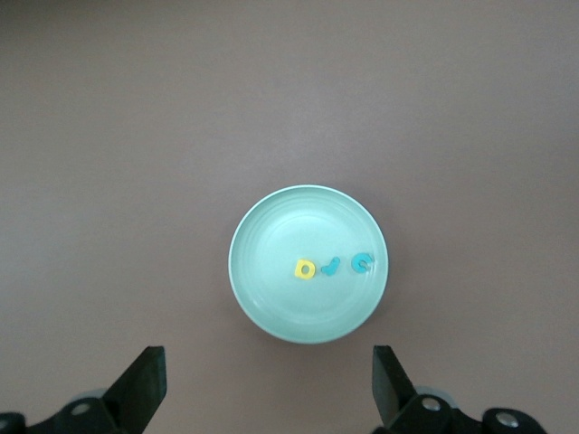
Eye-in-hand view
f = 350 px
What is the distance between the camera and the point at (538, 242) (inches)?
17.2
The point at (540, 172) closer than 40 in to the lens? Answer yes or no.
yes
Depth estimate for the point at (312, 207), please. Answer in inches.
17.5
How far is the point at (167, 344) from me, looking through this camera (inches)?
18.5
